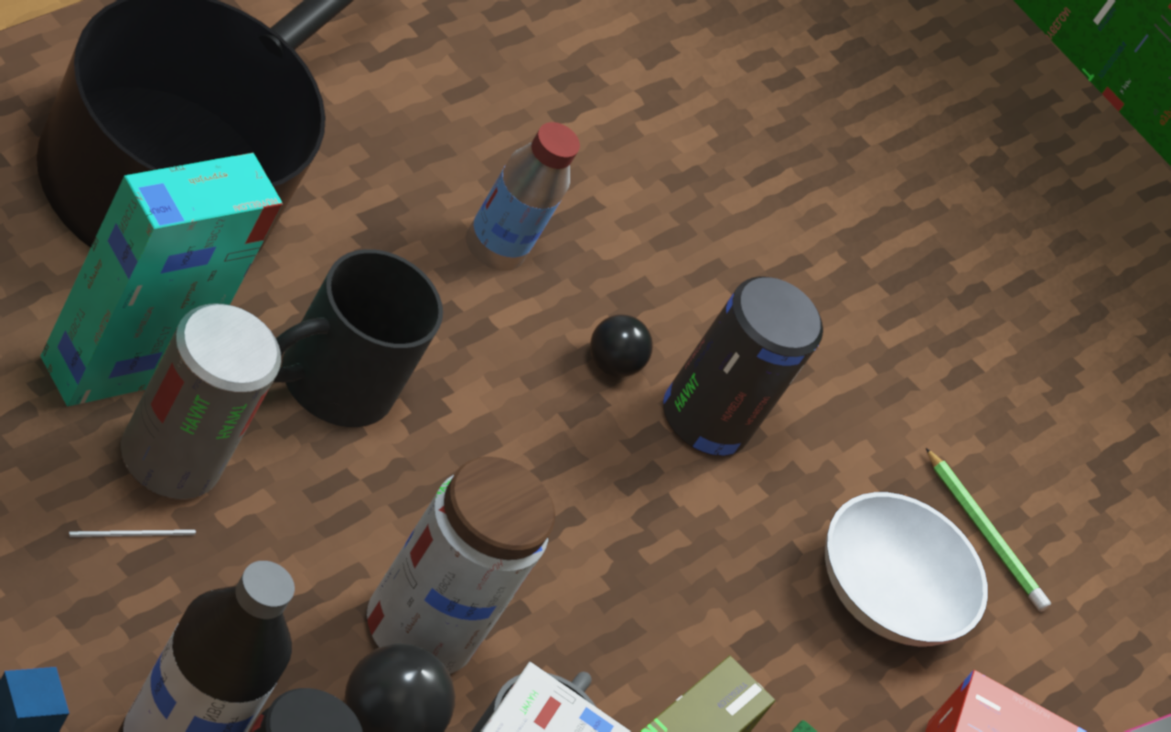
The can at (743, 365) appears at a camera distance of 7.6 feet.
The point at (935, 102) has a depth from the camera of 8.9 feet.
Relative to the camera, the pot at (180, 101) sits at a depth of 7.9 feet.
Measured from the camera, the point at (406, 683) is 6.9 feet away.
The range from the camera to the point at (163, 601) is 7.0 feet.
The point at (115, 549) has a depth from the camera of 7.1 feet.
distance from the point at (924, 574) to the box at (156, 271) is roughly 2.0 feet
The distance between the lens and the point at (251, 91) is 7.8 feet.
